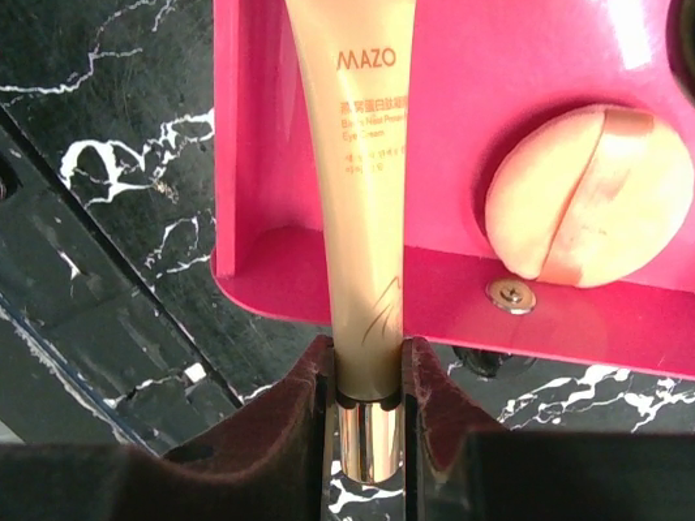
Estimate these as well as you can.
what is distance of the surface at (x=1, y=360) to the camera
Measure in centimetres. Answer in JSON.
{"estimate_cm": 29.9}
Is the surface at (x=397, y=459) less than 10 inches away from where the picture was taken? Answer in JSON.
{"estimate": true}
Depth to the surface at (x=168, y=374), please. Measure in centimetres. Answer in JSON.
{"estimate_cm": 30.0}
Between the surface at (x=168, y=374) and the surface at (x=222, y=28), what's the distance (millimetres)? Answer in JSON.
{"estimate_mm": 217}
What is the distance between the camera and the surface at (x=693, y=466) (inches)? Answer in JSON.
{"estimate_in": 1.2}
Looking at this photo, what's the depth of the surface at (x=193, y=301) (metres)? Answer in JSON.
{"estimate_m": 0.274}
